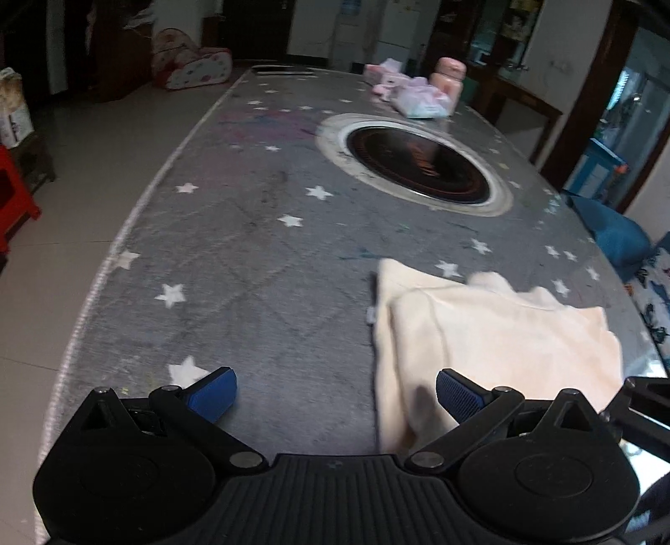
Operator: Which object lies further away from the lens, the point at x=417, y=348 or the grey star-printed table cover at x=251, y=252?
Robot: the grey star-printed table cover at x=251, y=252
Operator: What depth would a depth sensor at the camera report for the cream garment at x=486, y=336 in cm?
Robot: 21.9 centimetres
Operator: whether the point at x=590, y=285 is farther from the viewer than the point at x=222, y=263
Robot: yep
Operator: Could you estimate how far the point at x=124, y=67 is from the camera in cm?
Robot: 208.6 centimetres
